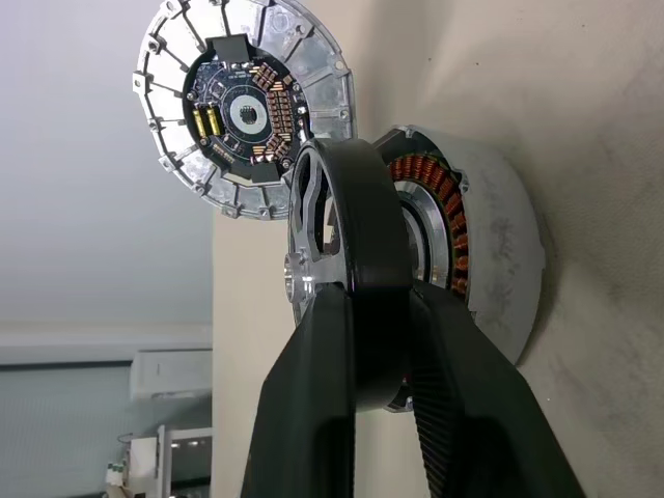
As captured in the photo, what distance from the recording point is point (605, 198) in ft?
0.326

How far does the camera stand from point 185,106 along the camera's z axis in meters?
0.170

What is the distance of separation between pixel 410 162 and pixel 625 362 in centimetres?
7.7

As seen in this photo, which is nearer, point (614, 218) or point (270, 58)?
point (614, 218)

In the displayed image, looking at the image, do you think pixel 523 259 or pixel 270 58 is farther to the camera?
pixel 270 58

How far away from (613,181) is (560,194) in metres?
0.014

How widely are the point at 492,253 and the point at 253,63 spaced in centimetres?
11.8

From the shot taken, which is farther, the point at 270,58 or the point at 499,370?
the point at 270,58

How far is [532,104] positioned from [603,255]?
0.164ft

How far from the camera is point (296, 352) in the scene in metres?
0.070

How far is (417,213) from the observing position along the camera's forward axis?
126 millimetres

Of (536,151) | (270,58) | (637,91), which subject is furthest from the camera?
(270,58)

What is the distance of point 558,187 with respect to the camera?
112 mm

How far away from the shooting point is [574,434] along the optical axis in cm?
10.5

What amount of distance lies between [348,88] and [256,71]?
0.037 metres

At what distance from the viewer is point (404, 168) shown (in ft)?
0.433

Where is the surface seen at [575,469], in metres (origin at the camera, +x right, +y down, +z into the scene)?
(0.064, 0.057, 0.105)

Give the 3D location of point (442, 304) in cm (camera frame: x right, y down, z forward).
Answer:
(2.2, 1.1, 7.9)

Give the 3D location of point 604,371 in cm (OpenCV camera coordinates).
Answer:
(6.7, 3.0, 9.8)

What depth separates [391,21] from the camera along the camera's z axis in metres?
0.195

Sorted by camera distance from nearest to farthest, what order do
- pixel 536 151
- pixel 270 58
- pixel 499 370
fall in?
pixel 499 370 < pixel 536 151 < pixel 270 58

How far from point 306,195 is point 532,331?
0.284ft

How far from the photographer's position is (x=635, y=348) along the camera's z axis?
9.2 cm
